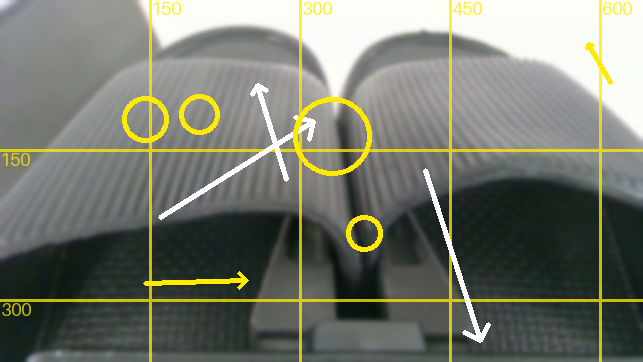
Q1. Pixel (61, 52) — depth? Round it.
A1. 40 cm.

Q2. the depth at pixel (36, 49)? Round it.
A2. 37 cm.

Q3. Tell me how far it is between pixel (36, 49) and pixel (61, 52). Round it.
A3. 3 cm.

